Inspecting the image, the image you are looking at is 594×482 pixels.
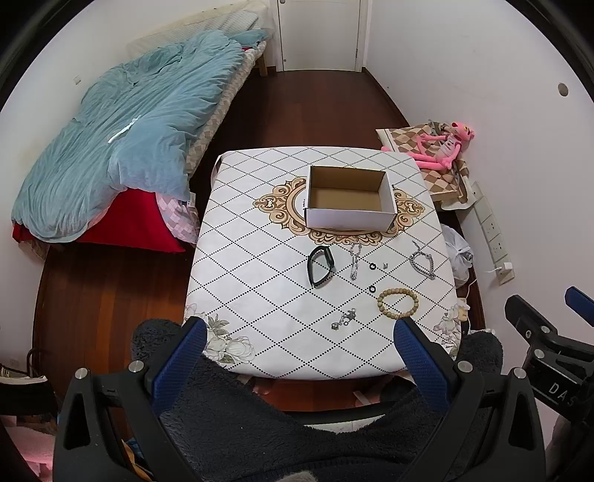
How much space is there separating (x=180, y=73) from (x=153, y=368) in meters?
1.348

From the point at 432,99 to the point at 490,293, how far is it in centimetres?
105.1

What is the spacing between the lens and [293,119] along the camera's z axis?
4.648ft

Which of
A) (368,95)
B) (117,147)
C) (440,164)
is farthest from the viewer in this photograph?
(368,95)

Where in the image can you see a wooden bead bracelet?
(398, 305)

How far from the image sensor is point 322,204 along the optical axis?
1.677 ft

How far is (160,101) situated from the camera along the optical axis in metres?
0.624

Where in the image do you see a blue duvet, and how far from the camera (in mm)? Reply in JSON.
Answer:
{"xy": [123, 137], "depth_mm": 445}

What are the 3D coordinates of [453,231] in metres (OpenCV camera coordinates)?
(0.664, -0.087, 0.814)

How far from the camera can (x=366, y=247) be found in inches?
18.18

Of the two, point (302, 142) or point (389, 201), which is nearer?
point (389, 201)

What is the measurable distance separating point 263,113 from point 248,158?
1185mm

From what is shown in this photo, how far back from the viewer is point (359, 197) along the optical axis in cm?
51.6

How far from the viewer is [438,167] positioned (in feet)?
2.780

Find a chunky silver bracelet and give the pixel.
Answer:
(423, 261)

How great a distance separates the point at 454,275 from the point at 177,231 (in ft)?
3.349

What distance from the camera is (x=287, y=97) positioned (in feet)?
5.213

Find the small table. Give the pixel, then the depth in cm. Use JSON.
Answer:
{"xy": [260, 282], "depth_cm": 43.6}

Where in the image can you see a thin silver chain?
(355, 261)

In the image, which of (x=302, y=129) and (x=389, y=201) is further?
(x=302, y=129)

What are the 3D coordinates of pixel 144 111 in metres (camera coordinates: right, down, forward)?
(-0.623, -0.569, 0.631)

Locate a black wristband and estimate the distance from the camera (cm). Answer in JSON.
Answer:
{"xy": [320, 265], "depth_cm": 44.7}

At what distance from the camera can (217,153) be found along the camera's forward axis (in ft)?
4.192
